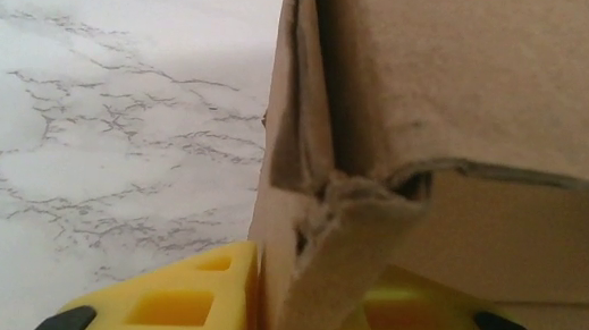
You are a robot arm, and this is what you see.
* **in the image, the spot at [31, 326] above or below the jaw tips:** below
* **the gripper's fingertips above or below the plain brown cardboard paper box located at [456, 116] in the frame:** below
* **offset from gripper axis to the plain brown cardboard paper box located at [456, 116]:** 0.019 meters right, then 0.049 meters up
